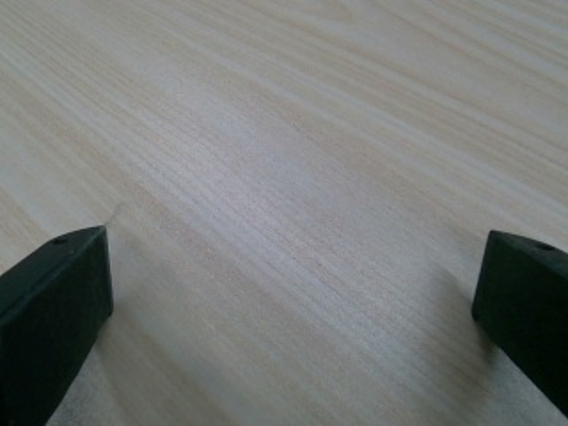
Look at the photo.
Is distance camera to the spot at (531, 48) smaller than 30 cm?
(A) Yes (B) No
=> (A) Yes
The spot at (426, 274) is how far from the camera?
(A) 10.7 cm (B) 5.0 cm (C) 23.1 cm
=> (A) 10.7 cm
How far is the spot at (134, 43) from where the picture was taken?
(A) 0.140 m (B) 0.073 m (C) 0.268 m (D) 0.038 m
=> (A) 0.140 m
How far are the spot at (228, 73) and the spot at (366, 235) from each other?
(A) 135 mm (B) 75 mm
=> (B) 75 mm
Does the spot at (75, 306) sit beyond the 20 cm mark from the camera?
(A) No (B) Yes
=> (A) No
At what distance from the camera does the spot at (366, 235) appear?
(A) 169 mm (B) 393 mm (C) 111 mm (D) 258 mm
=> (C) 111 mm
